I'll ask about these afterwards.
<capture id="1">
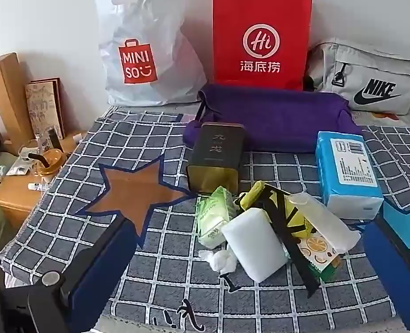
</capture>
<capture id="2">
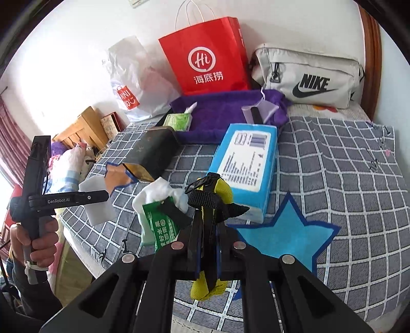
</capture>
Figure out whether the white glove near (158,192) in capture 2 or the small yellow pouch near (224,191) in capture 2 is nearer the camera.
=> The small yellow pouch.
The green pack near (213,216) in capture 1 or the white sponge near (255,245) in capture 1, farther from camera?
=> The green pack.
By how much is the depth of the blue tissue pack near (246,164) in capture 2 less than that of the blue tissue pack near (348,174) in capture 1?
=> 15.1 cm.
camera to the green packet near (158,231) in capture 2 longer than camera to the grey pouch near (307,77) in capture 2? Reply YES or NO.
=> NO.
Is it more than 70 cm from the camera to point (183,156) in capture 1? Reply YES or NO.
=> NO.
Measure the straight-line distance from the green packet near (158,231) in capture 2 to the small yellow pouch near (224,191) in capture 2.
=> Approx. 15.8 cm.
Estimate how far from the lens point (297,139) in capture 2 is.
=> Approx. 29.0 cm.
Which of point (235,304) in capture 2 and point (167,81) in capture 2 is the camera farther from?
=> Point (167,81) in capture 2.
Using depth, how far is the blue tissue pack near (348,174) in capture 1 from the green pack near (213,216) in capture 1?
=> Approx. 21.1 cm.
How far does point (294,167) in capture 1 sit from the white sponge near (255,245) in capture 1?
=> Approx. 22.2 cm.
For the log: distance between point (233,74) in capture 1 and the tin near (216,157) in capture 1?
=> Approx. 31.7 cm.
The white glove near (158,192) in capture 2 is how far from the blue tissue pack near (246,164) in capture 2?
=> Approx. 15.7 cm.
